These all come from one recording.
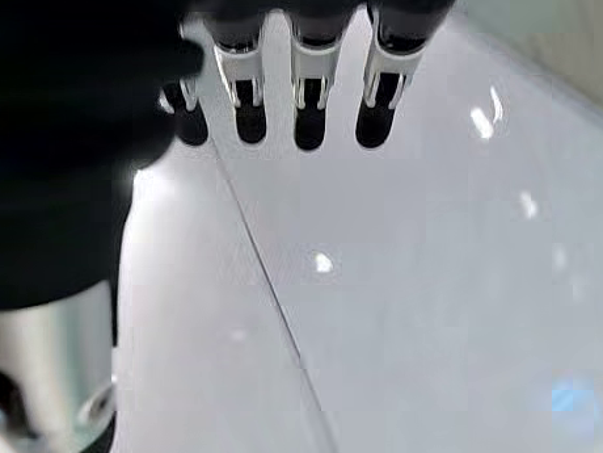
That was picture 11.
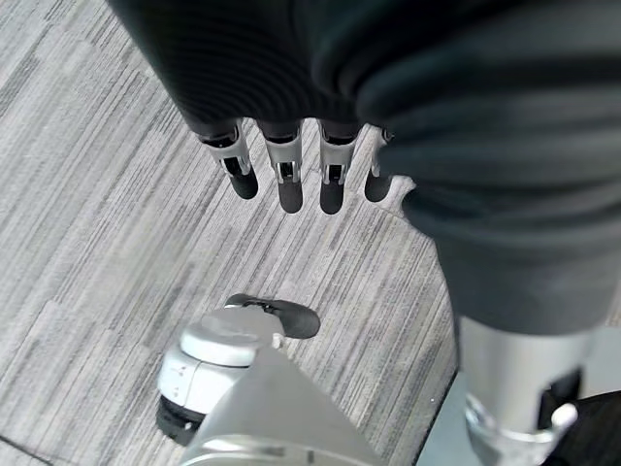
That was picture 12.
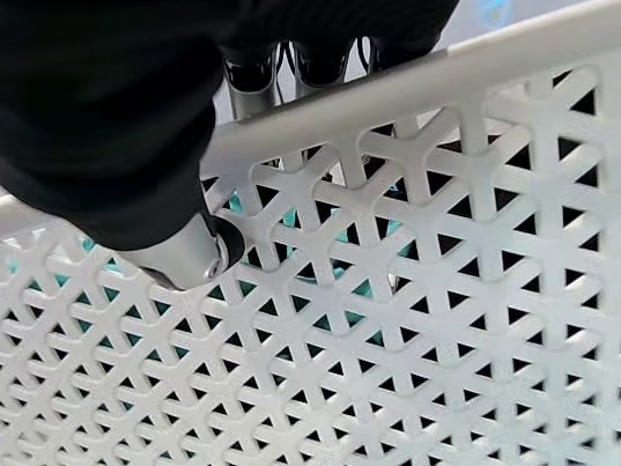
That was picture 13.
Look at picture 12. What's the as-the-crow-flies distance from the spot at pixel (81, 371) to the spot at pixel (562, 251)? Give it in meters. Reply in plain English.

From the spot at pixel (81, 371) to the spot at pixel (562, 251) it is 0.69 m.

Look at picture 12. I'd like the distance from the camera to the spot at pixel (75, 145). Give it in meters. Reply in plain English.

The spot at pixel (75, 145) lies at roughly 0.57 m from the camera.

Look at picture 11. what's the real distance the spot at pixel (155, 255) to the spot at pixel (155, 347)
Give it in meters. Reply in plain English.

The distance from the spot at pixel (155, 255) to the spot at pixel (155, 347) is 0.18 m.

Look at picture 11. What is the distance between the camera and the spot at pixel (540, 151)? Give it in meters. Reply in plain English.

The distance from the camera to the spot at pixel (540, 151) comes out to 0.70 m.

